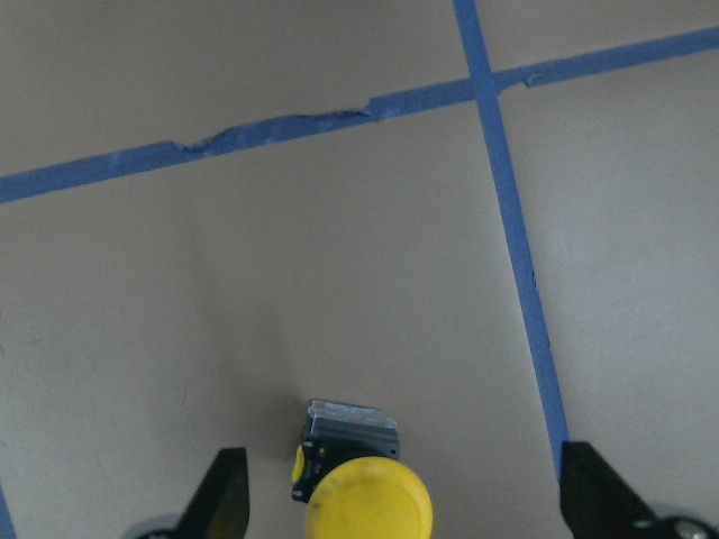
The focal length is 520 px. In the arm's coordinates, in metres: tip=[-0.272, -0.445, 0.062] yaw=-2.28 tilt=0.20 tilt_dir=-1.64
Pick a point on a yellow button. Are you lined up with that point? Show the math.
Yellow button: pixel (365, 496)
Going straight down, the gripper lands at: (400, 458)
Gap right in the image: about -0.012 m
Gap up in the image: about -0.006 m
Image right, in the arm's axes = (cos(yaw), sin(yaw)) = (cos(-2.28), sin(-2.28)) = (-0.651, -0.759)
Image up, in the arm's axes = (-sin(yaw), cos(yaw)) = (0.759, -0.651)
Move = gap right * image right + gap up * image up = -0.012 * (-0.651, -0.759) + (-0.006) * (0.759, -0.651) = (0.003, 0.013) m
New position = tip + move = (-0.272, -0.445) + (0.003, 0.013) = (-0.269, -0.432) m
Length of the move = sqrt(0.003^2 + 0.013^2) = 0.013 m
Lined up (within 0.02 m)? 0.013 < 0.02, so yes
